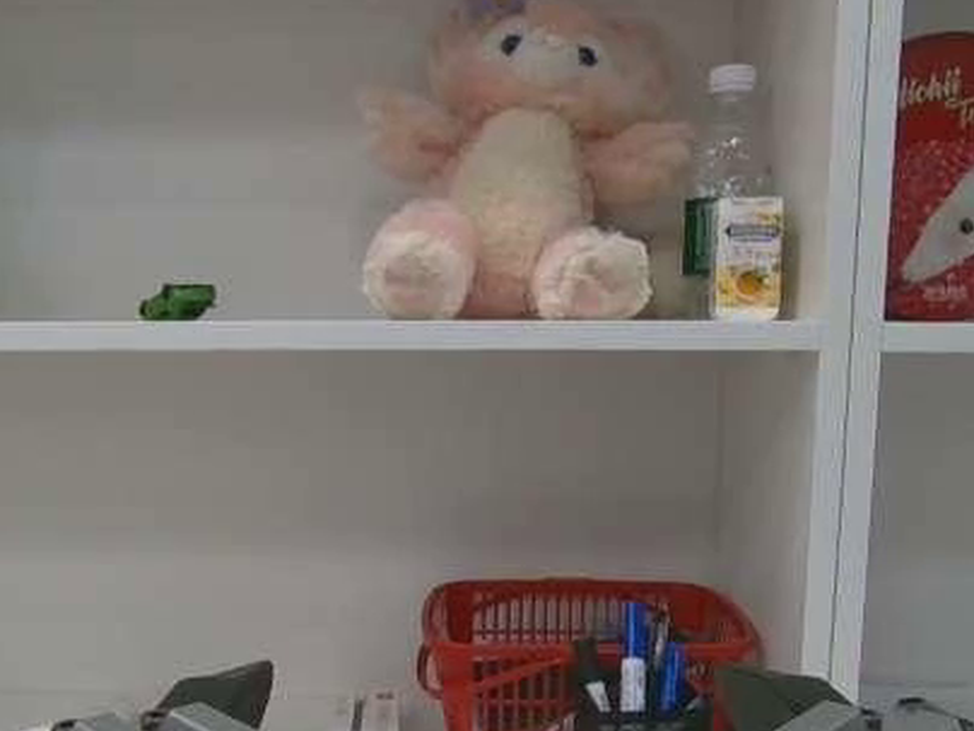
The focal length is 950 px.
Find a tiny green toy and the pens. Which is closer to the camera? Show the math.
Tiny green toy: pixel (177, 302), depth ≈ 72.8 cm
Pens: pixel (637, 655), depth ≈ 65.2 cm
Comparison: 65.2 < 72.8
Closer to the camera: pens
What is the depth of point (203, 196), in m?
0.83
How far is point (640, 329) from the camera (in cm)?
59.0
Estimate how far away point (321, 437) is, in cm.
85.6
